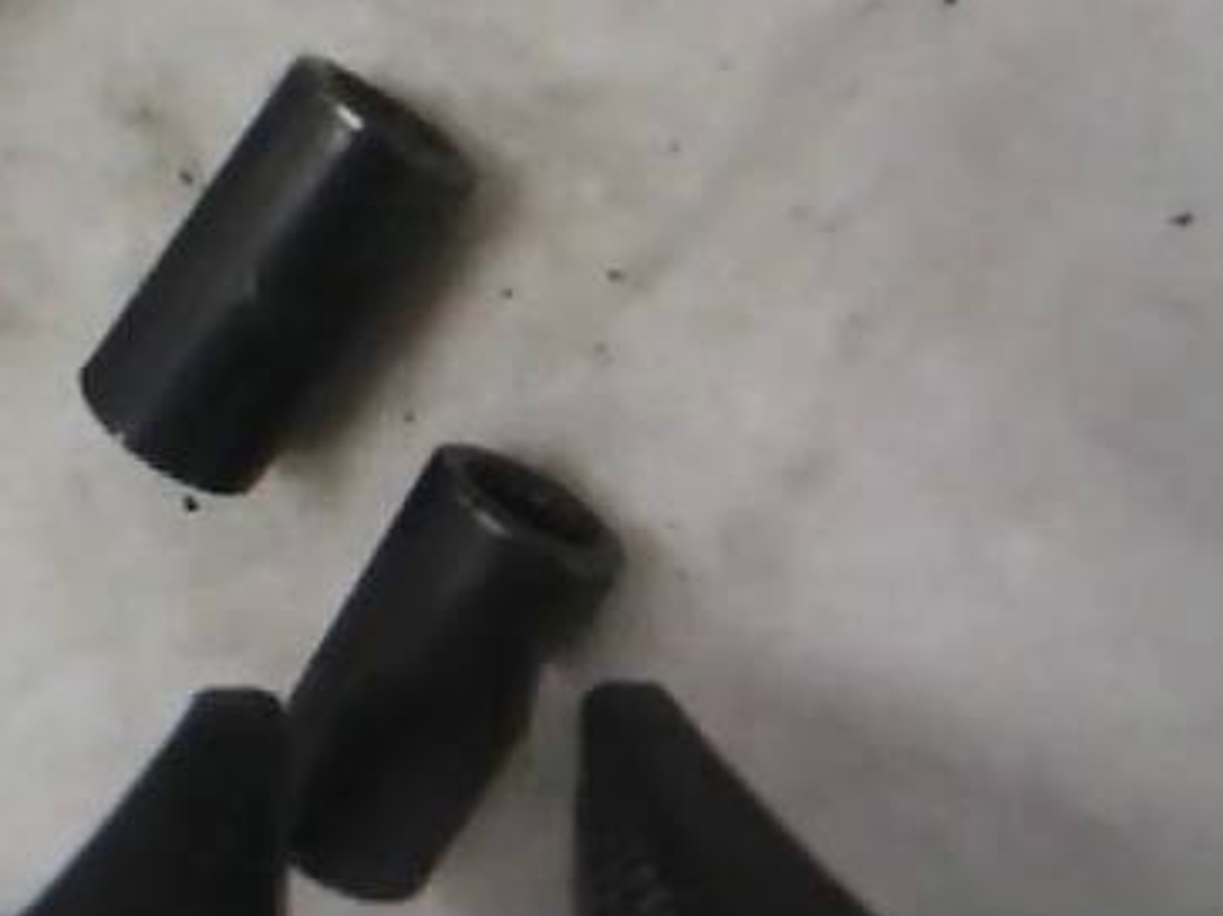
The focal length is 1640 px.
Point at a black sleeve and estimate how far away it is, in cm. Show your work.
Location: (449, 668)
Endpoints: (305, 875), (550, 476)
Apparent size = sqrt((550 - 305)^2 + (875 - 476)^2) = 468 px
True size: about 3.7 cm
Depth = focal length * true size / apparent size = 1640 * 3.7 / 468 = 13.0 cm
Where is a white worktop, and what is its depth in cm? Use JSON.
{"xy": [1039, 119], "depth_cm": 12.4}
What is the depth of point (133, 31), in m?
0.14
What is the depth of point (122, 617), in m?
0.15
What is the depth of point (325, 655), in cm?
13.0
